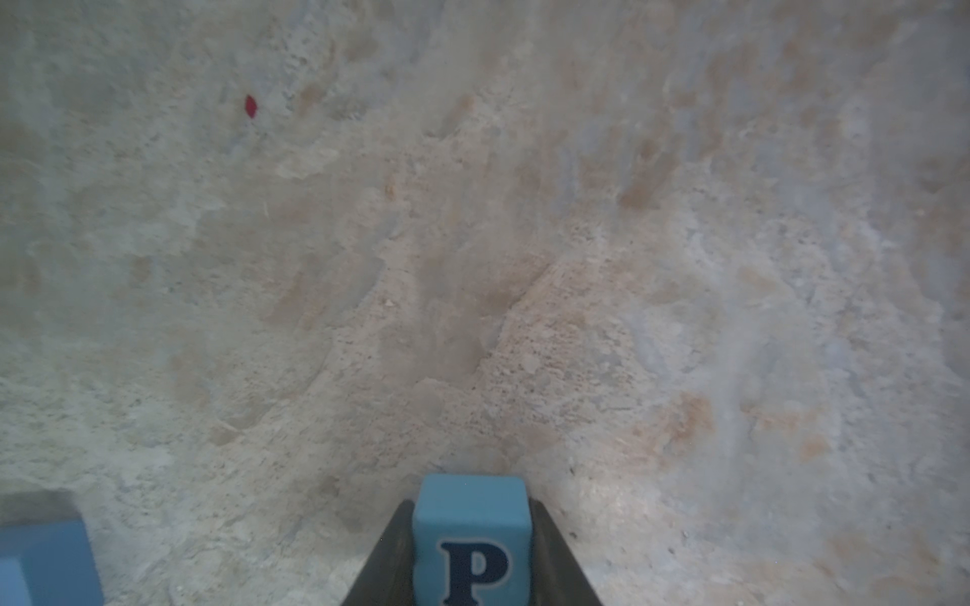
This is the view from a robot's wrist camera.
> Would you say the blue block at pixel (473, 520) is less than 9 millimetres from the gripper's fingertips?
No.
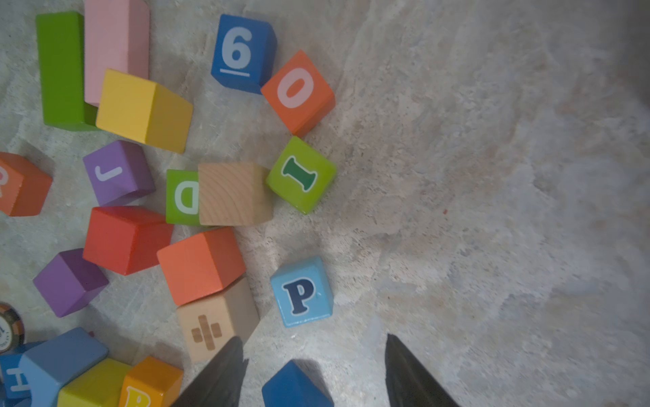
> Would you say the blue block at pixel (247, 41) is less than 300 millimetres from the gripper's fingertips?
Yes.
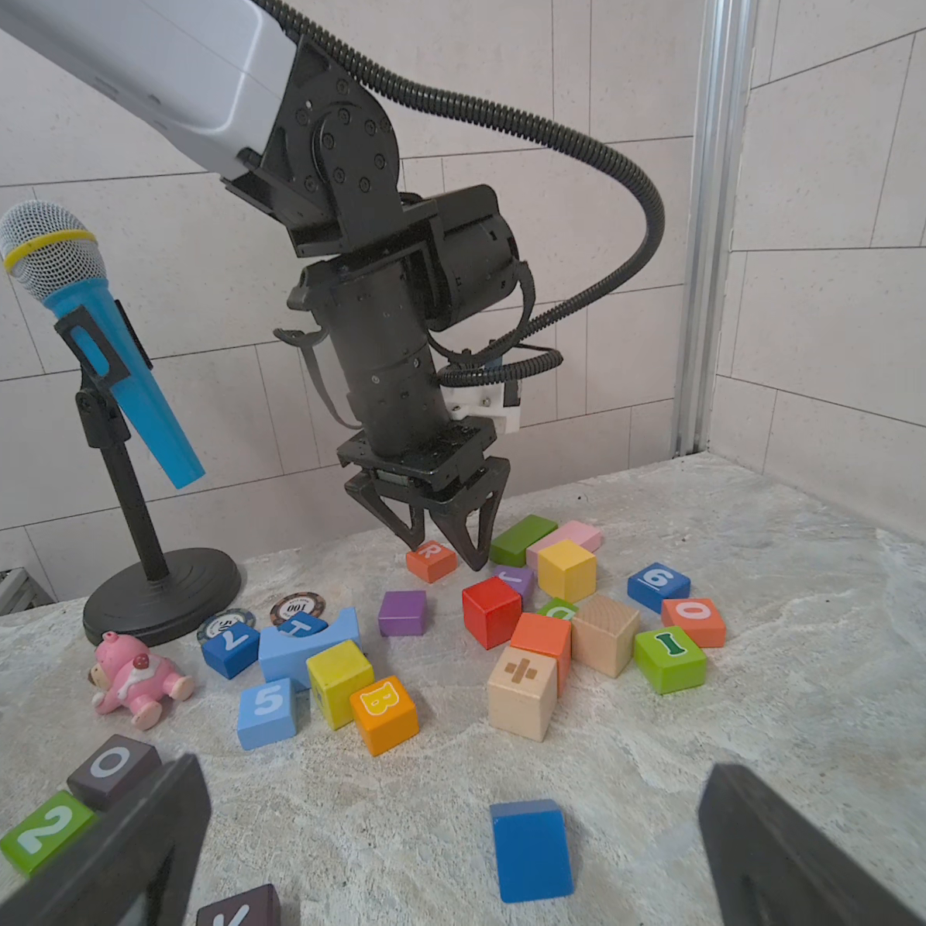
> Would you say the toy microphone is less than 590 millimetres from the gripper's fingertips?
Yes.
